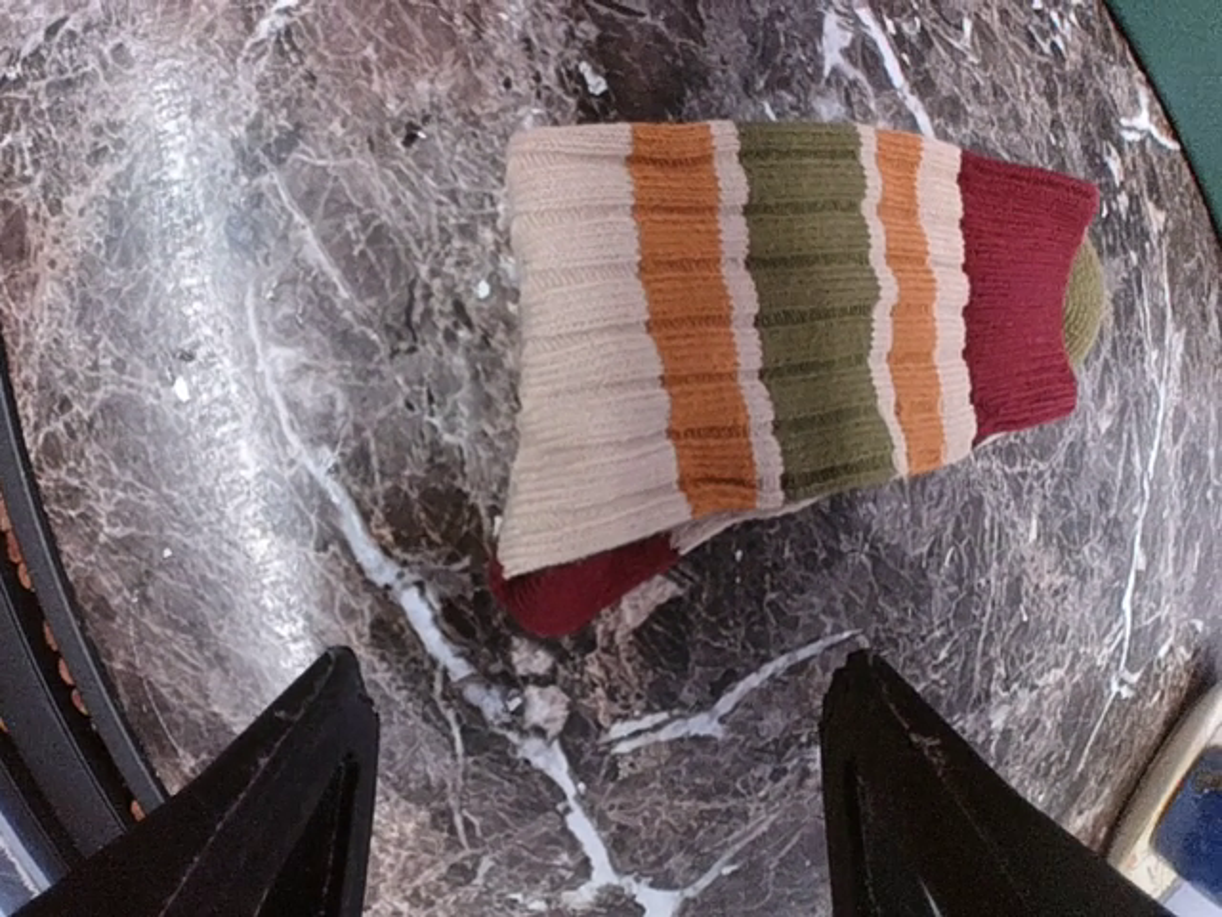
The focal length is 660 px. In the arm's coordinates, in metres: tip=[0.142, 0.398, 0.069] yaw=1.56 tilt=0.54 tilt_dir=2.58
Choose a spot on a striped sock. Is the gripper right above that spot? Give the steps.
Striped sock: pixel (778, 316)
Going straight down, the gripper lands at: (532, 585)
Gap right in the image ≈ 0.049 m
Gap up in the image ≈ 0.051 m
Image right, in the arm's axes = (cos(yaw), sin(yaw)) = (cos(1.56), sin(1.56)) = (0.011, 1.000)
Image up, in the arm's axes = (-sin(yaw), cos(yaw)) = (-1.000, 0.011)
Move = gap right × image right + gap up × image up = 0.049 × (0.011, 1.000) + 0.051 × (-1.000, 0.011) = (-0.050, 0.050) m
Target = tip + move = (0.142, 0.398) + (-0.050, 0.050) = (0.092, 0.448) m
Distance to move = √((-0.050)² + 0.050²) = 0.071 m
Lined up (within 0.02 m)? 0.071 ≥ 0.02, so no
